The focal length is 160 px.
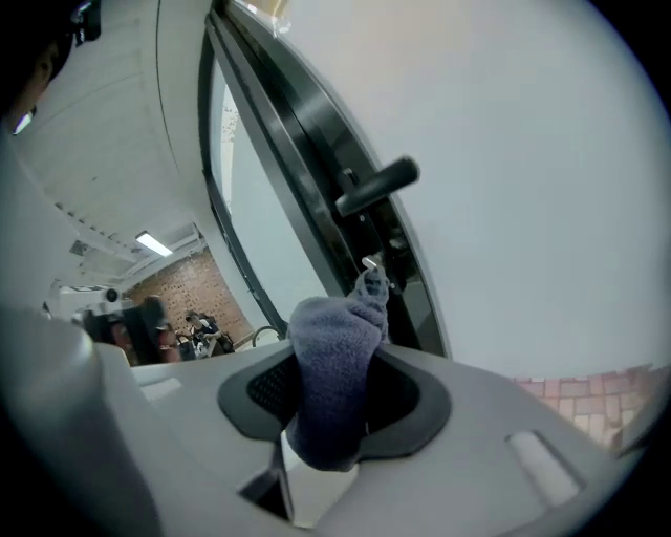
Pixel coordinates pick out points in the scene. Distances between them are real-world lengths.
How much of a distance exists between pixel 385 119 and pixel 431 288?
0.25 meters

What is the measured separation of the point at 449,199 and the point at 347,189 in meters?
0.14

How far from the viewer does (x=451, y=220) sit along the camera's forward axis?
16.3 centimetres

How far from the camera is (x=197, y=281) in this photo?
2807 millimetres

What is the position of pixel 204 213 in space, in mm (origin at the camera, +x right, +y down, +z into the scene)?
(-2151, -811, 2126)

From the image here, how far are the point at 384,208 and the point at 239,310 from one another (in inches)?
152.68

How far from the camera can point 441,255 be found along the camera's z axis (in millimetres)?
191

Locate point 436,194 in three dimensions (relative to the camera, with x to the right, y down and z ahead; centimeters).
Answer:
(12.0, -8.1, 16.2)

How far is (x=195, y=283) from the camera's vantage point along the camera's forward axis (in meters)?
2.78

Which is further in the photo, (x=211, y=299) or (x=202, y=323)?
(x=211, y=299)

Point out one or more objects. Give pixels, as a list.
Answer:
- cloth (333, 345)

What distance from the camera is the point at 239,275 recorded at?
2270mm

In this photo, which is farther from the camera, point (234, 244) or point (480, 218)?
point (234, 244)

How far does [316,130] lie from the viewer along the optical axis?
0.688ft

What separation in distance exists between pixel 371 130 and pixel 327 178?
0.10 meters

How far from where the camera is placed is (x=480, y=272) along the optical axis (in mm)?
159

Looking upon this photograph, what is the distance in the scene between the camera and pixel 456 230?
0.534 feet

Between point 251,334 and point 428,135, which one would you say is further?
point 251,334
